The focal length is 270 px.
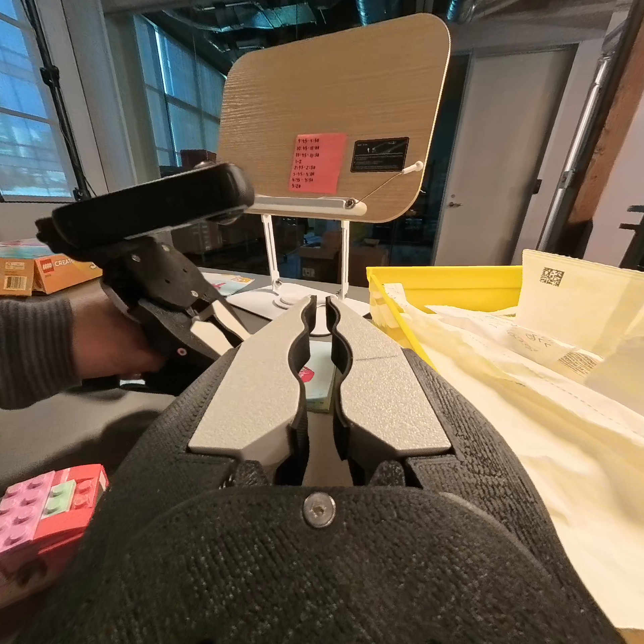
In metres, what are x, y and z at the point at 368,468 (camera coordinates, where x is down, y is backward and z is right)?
(0.040, -0.073, 0.012)

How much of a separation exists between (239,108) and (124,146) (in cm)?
345.8

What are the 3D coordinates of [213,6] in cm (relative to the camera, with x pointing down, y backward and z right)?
(-329.8, -282.5, -113.8)

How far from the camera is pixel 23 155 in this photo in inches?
95.79

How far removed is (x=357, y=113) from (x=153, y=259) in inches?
13.04

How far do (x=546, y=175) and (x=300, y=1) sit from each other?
3.225m

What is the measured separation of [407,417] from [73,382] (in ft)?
0.702

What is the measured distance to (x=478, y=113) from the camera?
3.115 m

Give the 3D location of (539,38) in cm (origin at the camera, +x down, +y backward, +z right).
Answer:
(-281.6, -268.0, 216.1)

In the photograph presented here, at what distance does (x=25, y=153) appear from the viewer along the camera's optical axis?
96.34 inches

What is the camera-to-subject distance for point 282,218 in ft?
14.175

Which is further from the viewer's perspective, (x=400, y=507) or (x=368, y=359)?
(x=368, y=359)

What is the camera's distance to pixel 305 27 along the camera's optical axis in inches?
125.72

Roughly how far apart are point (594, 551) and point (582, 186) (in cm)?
292.1

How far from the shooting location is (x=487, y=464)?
6.1 centimetres

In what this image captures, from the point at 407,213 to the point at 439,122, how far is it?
1101 mm

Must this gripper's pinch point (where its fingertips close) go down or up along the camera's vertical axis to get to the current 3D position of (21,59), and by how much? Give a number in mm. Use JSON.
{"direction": "up", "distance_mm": 2262}

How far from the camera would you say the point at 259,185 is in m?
0.426

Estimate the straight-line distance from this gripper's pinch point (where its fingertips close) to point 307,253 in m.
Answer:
3.067

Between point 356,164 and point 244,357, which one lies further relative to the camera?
point 356,164

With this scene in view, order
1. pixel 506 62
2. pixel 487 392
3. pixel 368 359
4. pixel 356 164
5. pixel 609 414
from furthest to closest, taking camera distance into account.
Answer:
pixel 506 62 > pixel 356 164 > pixel 487 392 > pixel 609 414 > pixel 368 359

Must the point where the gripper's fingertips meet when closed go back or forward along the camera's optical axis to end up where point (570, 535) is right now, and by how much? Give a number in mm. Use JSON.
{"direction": "back", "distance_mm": 60}

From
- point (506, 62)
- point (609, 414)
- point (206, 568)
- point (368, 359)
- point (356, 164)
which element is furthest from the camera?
point (506, 62)

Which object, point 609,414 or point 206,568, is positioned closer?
point 206,568

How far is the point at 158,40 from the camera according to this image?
3.460m

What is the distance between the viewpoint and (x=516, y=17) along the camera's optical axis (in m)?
2.646

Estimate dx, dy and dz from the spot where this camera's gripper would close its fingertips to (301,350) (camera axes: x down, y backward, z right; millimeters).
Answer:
(24, 50, -8)
